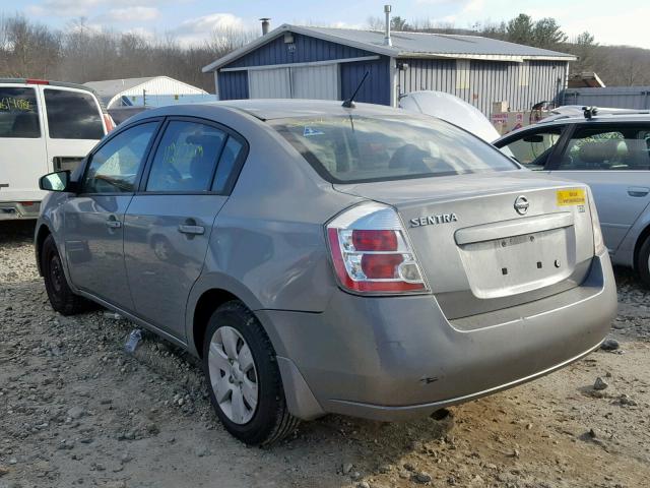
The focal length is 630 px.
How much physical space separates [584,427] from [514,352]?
969 mm

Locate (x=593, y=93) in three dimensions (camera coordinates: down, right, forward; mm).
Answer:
(-5020, 8942, 21094)

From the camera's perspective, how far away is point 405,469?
286 cm

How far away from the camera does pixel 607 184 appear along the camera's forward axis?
220 inches

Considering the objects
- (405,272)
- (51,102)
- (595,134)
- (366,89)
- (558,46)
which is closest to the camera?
(405,272)

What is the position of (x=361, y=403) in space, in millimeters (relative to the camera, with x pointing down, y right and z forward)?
(627, 142, 2498)

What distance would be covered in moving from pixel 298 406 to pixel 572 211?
1539mm

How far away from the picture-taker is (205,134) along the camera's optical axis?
3.37m

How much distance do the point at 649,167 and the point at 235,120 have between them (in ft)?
13.0

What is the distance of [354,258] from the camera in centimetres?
242

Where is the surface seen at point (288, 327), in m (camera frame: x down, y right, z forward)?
(0.35, -0.15, 2.61)

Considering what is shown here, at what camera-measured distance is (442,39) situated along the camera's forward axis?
21.9 metres

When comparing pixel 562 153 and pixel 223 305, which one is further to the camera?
pixel 562 153

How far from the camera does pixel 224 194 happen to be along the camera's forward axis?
10.0 ft

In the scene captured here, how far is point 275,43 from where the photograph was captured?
797 inches

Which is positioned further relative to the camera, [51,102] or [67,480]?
[51,102]

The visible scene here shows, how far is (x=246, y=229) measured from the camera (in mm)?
2832

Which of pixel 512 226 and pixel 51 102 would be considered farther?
pixel 51 102

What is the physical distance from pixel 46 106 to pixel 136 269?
4.82 meters

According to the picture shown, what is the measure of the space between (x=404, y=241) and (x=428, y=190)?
14.3 inches

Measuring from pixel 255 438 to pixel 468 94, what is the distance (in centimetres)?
1799

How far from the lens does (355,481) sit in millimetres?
2777

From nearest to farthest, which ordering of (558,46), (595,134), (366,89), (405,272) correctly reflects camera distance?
(405,272) → (595,134) → (366,89) → (558,46)
